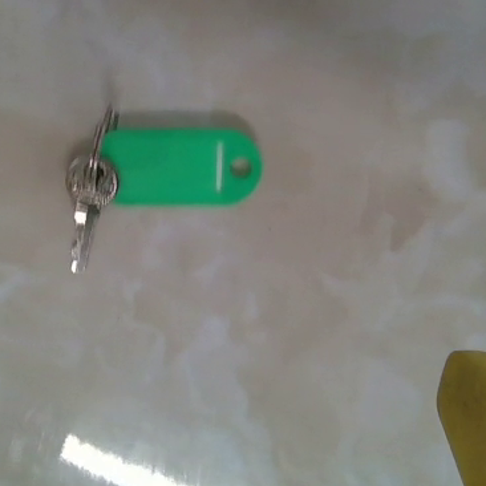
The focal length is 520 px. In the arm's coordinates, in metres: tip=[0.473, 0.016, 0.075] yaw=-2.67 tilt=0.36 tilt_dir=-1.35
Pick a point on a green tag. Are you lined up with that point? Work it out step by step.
Green tag: pixel (167, 167)
Where the gripper would land: (165, 276)
Offset right in the picture ≈ 0.000 m
Offset up in the picture ≈ 0.033 m
Picture right, in the arm's axes = (cos(yaw), sin(yaw)) = (cos(-2.67), sin(-2.67)) = (-0.891, -0.454)
Picture up, in the arm's axes = (-sin(yaw), cos(yaw)) = (0.454, -0.891)
Move = offset right × picture right + offset up × picture up = 0.000 × (-0.891, -0.454) + 0.033 × (0.454, -0.891) = (0.015, -0.029) m
New position = tip + move = (0.473, 0.016) + (0.015, -0.029) = (0.488, -0.013) m
Distance to move = √(0.015² + (-0.029)²) = 0.033 m
Lined up (within 0.02 m)? 0.033 ≥ 0.02, so no
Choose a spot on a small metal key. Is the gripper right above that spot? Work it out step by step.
Small metal key: pixel (90, 177)
Where the gripper would land: (165, 276)
Offset right in the picture ≈ -0.021 m
Offset up in the picture ≈ 0.030 m
Picture right, in the arm's axes = (cos(yaw), sin(yaw)) = (cos(-2.67), sin(-2.67)) = (-0.891, -0.454)
Picture up, in the arm's axes = (-sin(yaw), cos(yaw)) = (0.454, -0.891)
Move = offset right × picture right + offset up × picture up = -0.021 × (-0.891, -0.454) + 0.030 × (0.454, -0.891) = (0.032, -0.017) m
New position = tip + move = (0.473, 0.016) + (0.032, -0.017) = (0.505, -0.001) m
Distance to move = √(0.032² + (-0.017)²) = 0.036 m
Lined up (within 0.02 m)? 0.036 ≥ 0.02, so no
